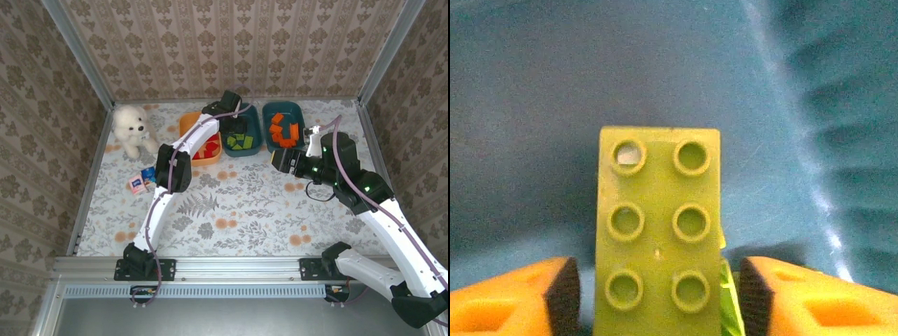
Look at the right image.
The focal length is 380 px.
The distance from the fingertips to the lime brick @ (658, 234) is 17 millimeters.
